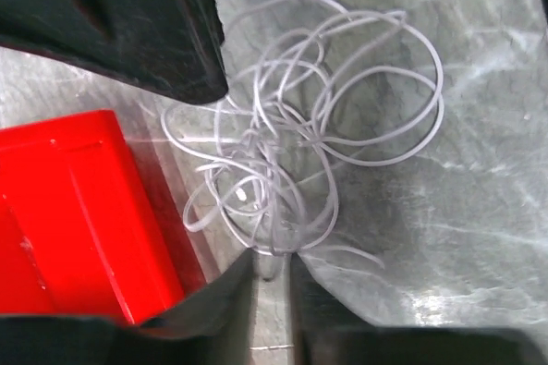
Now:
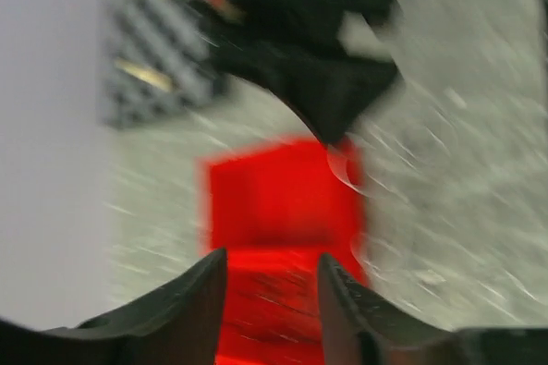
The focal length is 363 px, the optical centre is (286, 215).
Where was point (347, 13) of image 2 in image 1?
out of view
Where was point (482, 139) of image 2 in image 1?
[362, 25]
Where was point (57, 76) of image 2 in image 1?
out of view
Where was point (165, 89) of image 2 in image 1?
out of view
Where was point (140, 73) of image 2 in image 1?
out of view
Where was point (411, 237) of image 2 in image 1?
[281, 272]
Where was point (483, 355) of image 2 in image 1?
on the gripper
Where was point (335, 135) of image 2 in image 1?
moved
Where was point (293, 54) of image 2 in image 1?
out of view
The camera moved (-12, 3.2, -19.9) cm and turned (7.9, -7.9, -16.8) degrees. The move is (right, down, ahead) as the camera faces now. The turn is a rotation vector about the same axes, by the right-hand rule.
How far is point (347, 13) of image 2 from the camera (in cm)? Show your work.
In image 1: out of view, so can't triangulate
Estimated depth ~ 17.7 cm
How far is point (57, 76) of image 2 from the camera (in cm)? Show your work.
In image 1: out of view, so can't triangulate
Estimated depth ~ 64.9 cm
